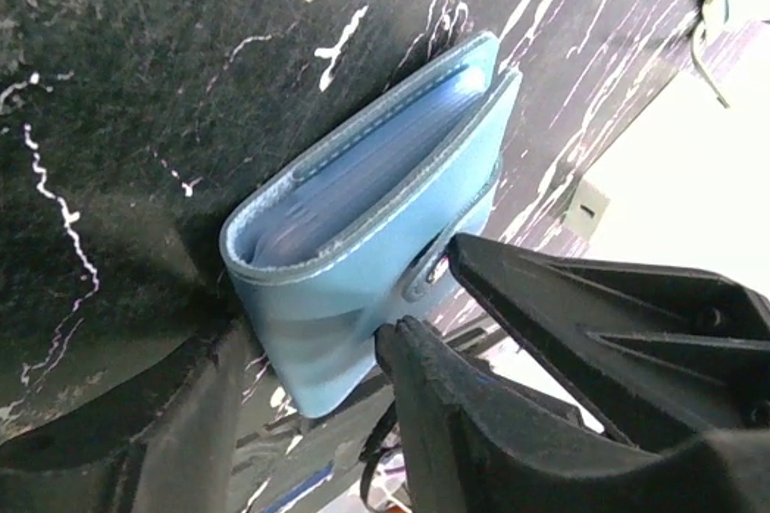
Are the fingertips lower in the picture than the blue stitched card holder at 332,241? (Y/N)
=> Y
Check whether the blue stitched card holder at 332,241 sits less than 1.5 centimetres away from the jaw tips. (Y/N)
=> N
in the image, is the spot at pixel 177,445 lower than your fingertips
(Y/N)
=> Y
